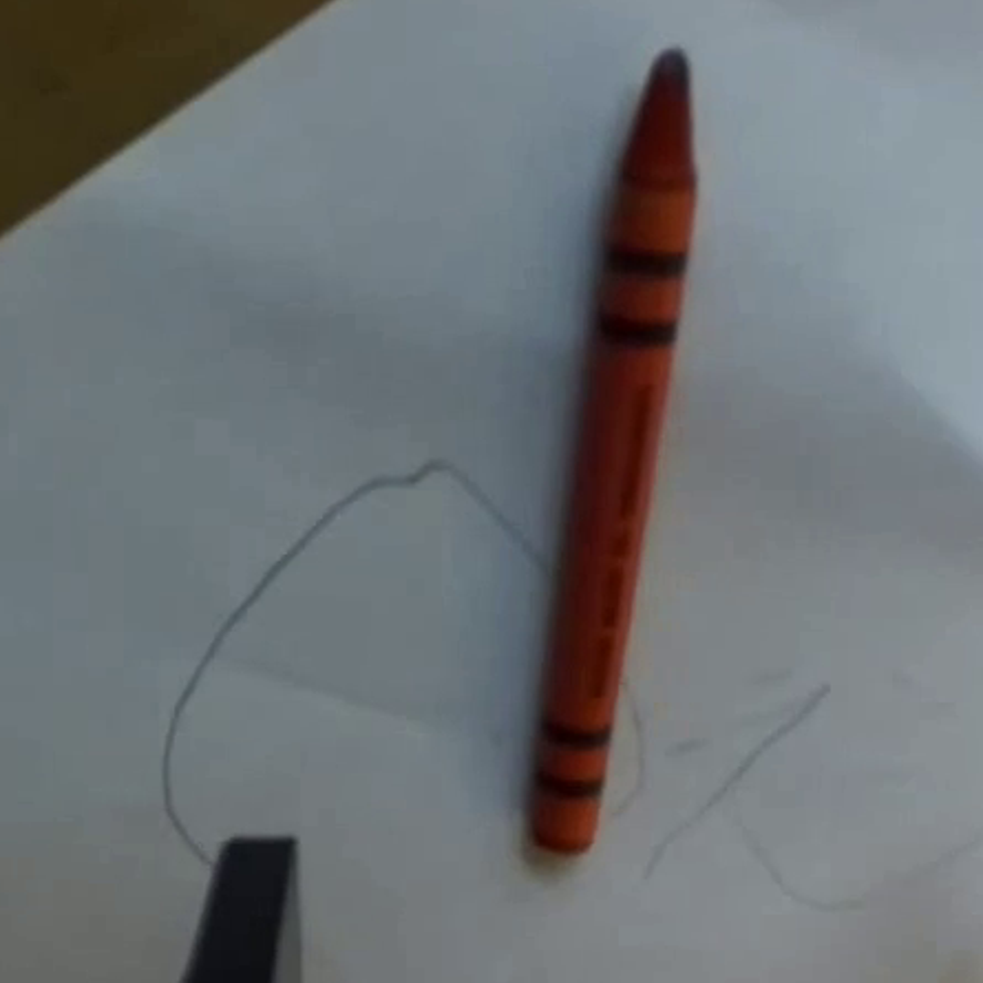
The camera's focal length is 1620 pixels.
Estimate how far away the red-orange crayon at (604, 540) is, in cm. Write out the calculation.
Real span ≈ 8.7 cm
Endpoints: (561, 853), (672, 52)
Span in pixels = sqrt((672 - 561)^2 + (853 - 52)^2) = 809 px
Distance = focal length * real span / span in pixels = 1620 * 8.7 / 809 = 17.4 cm
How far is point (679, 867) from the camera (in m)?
0.195
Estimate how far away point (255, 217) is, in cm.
15.6
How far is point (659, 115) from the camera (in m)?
0.151
